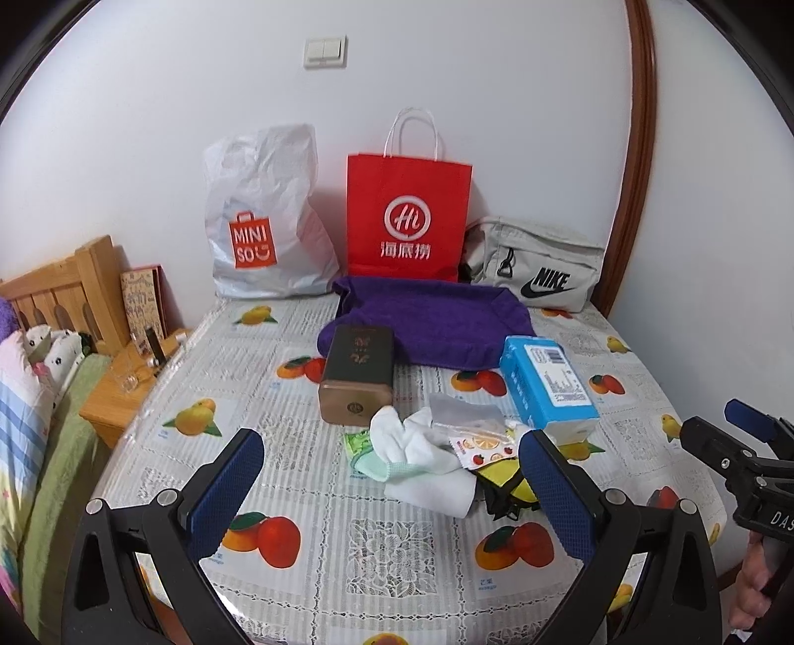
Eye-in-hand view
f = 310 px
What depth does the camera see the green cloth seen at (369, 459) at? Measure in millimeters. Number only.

270

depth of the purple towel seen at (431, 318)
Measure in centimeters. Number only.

54.0

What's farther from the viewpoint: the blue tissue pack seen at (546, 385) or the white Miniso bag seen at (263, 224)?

white Miniso bag

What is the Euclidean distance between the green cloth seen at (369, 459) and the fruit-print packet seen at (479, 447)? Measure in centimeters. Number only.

10.6

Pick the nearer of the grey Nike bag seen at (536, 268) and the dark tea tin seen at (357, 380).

dark tea tin

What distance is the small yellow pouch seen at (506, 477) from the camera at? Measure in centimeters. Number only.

25.6

